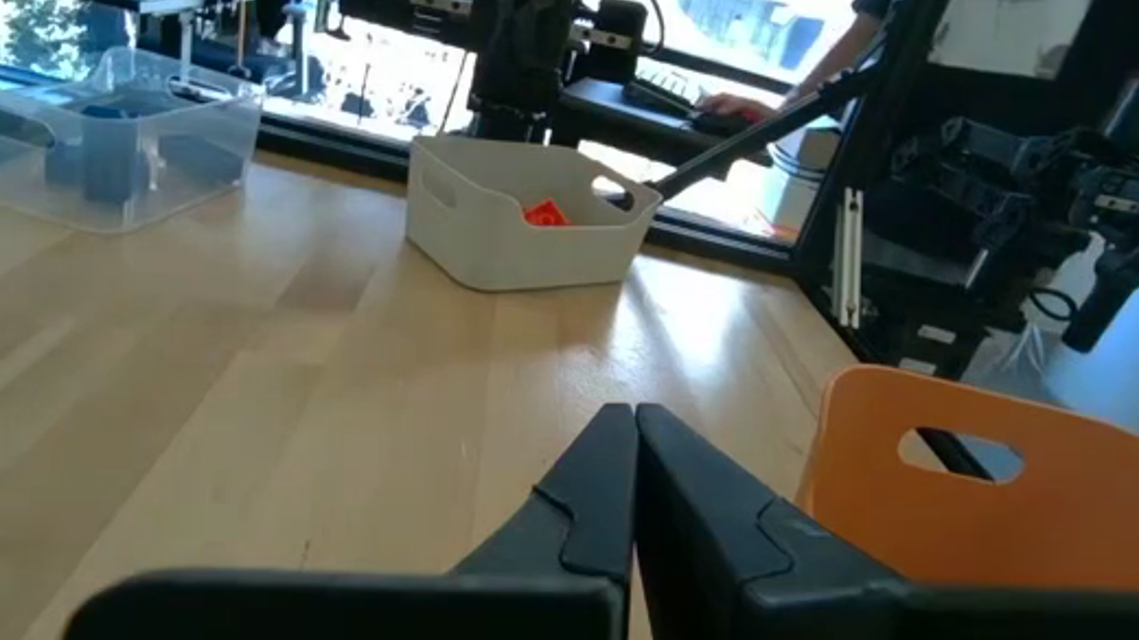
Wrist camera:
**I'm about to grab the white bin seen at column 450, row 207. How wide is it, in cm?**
20.6 centimeters

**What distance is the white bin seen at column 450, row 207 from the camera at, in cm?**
56.3 centimeters

